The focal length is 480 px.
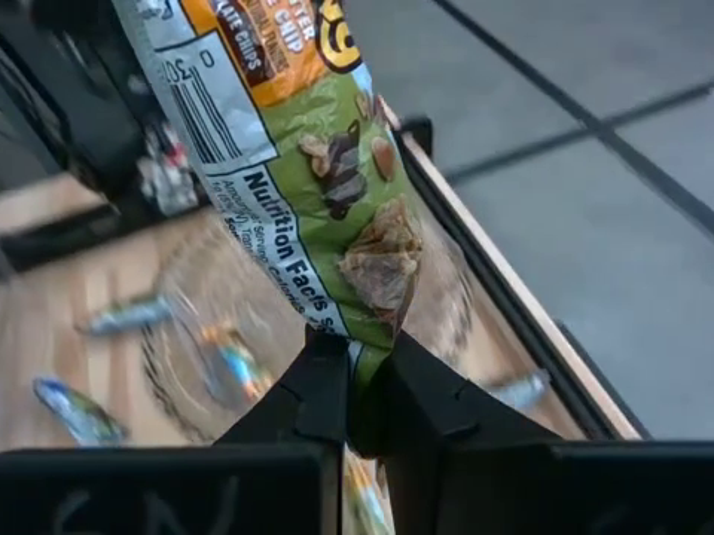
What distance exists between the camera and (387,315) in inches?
3.46

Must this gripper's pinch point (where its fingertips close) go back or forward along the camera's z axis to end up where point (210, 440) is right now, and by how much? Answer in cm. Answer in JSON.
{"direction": "forward", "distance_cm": 35.9}

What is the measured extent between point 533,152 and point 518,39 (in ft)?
2.817

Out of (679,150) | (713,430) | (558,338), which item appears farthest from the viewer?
(679,150)

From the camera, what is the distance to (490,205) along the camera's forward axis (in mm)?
1780

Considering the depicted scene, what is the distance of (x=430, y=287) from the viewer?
555 mm

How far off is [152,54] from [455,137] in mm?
2078

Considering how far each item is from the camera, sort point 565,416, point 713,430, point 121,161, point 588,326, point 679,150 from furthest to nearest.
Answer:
point 679,150, point 588,326, point 713,430, point 121,161, point 565,416

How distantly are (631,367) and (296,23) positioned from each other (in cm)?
154.1

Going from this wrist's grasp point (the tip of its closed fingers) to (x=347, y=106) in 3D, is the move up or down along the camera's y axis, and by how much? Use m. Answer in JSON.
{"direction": "up", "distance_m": 0.043}

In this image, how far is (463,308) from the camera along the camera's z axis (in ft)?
1.759

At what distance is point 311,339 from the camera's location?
0.306 ft

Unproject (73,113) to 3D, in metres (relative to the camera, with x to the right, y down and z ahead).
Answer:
(-0.320, -0.174, 0.522)

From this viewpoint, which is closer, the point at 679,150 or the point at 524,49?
the point at 679,150

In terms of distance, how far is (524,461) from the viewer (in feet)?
0.139

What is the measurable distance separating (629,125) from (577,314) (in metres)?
0.953

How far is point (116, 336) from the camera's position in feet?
1.821

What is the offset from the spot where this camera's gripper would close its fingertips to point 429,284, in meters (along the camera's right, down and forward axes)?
(0.078, 0.002, 0.447)

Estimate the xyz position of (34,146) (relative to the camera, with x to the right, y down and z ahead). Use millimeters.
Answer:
(-1078, -406, 1536)

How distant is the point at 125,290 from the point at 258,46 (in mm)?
602

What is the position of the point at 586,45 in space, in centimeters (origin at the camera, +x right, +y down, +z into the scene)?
(108.3, -105.2, 235.4)

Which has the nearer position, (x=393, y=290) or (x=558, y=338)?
(x=393, y=290)

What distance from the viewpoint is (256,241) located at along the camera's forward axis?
0.268ft

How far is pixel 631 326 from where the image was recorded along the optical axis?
1.453 metres

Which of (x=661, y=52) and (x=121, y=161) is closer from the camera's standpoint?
(x=121, y=161)

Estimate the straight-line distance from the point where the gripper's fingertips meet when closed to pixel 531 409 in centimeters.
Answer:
40.7

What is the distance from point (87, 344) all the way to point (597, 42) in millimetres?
2597
